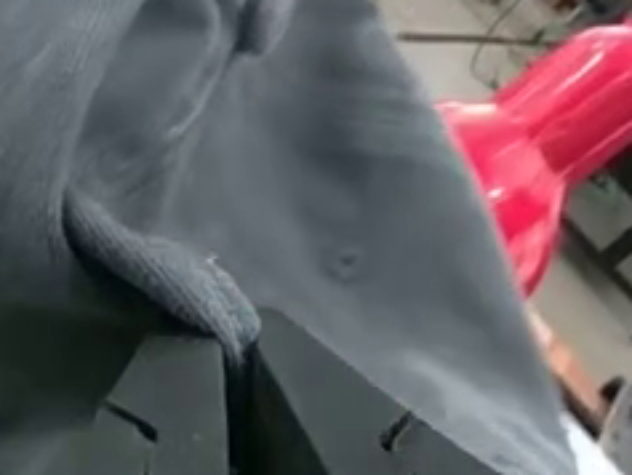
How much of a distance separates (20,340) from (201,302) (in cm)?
2.6

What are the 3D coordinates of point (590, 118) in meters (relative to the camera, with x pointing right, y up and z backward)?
(0.121, 0.054, -0.415)

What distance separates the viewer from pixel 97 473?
0.210 feet

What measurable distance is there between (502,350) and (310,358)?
0.229 ft

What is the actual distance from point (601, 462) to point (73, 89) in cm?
30.5

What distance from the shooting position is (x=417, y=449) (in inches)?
2.83

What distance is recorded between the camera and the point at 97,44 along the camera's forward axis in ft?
0.343

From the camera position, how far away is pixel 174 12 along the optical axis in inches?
4.47

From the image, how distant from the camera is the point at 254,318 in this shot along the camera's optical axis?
0.320 ft

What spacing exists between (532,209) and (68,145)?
33.4 centimetres

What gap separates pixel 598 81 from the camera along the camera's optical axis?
412 millimetres

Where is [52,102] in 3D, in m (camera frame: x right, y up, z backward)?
(-0.032, 0.016, -0.101)

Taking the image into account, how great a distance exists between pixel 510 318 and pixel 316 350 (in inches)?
2.73

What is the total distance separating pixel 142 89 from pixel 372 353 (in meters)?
0.058

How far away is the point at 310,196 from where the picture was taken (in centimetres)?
14.8

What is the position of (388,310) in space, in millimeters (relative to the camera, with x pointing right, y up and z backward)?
(11, -12, -149)

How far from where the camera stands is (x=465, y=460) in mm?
70

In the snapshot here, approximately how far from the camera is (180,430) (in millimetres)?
72
